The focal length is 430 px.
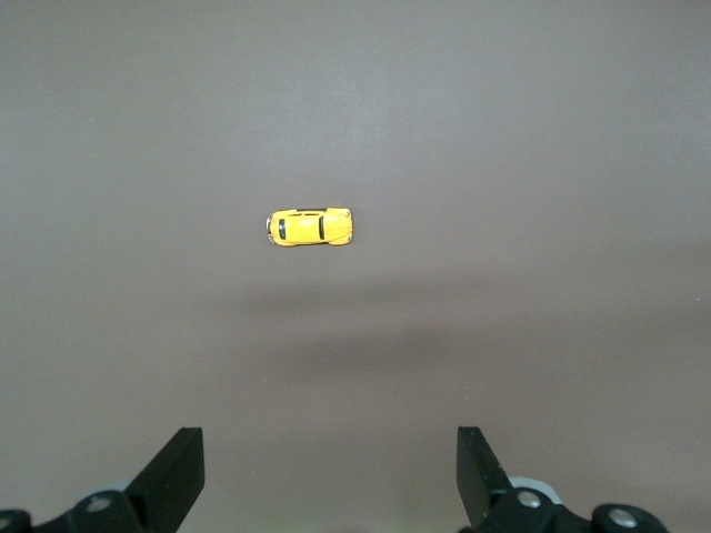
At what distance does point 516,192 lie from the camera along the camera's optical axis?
0.56m

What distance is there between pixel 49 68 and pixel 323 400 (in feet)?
1.83

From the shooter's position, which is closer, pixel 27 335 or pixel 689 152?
pixel 689 152

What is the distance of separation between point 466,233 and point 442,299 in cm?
9.4

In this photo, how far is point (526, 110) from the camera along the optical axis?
540 mm

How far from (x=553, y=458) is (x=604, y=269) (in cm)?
29.1

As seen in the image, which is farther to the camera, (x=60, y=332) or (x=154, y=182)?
(x=60, y=332)

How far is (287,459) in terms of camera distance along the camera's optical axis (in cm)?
64.2

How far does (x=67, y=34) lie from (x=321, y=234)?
0.40m

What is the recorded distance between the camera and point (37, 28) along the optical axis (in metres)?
0.52

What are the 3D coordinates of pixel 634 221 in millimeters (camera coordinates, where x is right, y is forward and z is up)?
(367, 568, 66)

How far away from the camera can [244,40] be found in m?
0.52

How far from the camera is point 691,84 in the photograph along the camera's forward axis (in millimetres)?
533

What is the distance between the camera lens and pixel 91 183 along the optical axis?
560 millimetres

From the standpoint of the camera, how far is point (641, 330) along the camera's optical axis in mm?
598

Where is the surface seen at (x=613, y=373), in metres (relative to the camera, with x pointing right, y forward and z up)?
(0.365, 0.611, -0.147)
